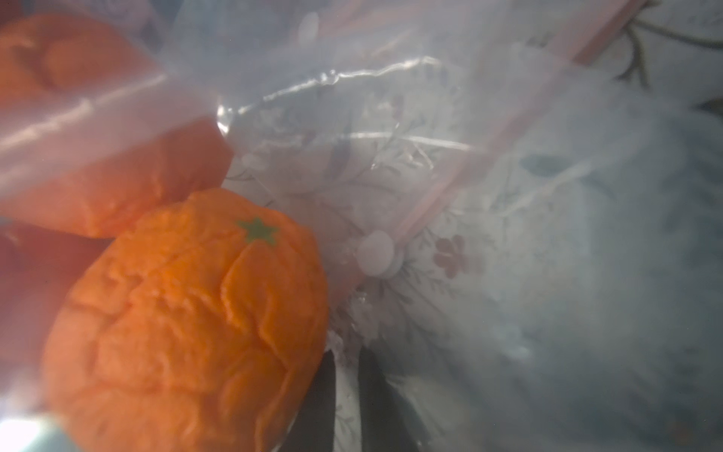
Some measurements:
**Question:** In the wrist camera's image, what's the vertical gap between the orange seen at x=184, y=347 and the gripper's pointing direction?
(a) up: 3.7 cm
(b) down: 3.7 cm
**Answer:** a

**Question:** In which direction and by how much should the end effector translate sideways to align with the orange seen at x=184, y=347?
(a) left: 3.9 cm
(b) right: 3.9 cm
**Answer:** a

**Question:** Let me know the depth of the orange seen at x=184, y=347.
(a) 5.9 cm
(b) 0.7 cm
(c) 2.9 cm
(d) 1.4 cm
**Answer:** a

